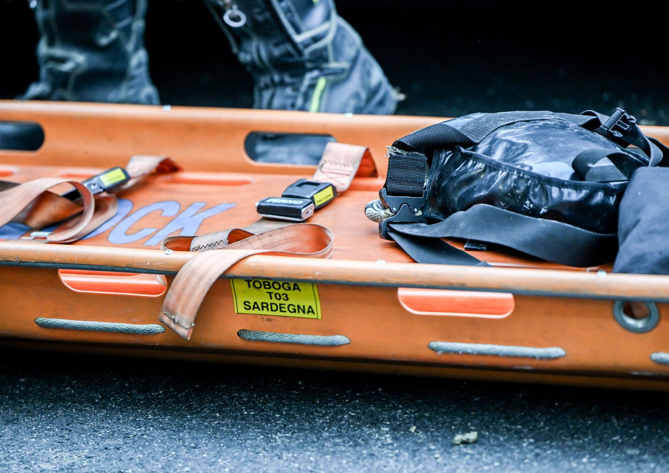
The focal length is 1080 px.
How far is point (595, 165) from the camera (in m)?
1.161
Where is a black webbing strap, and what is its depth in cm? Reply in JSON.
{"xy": [506, 236], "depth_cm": 120.7}
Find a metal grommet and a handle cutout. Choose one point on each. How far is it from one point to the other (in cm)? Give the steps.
Metal grommet: at (635, 321), depth ≈ 106.2 cm
Handle cutout: at (456, 302), depth ≈ 116.4 cm
Offset across the image ≈ 16.5 cm
Depth offset = 116.4 - 106.2 = 10.2 cm
Distance = √(offset across the image² + depth offset²) = √(16.5² + 10.2²) = 19.4 cm
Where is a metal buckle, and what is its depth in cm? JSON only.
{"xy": [401, 211], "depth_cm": 131.7}
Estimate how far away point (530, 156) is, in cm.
120.2
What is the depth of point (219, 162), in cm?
167.2
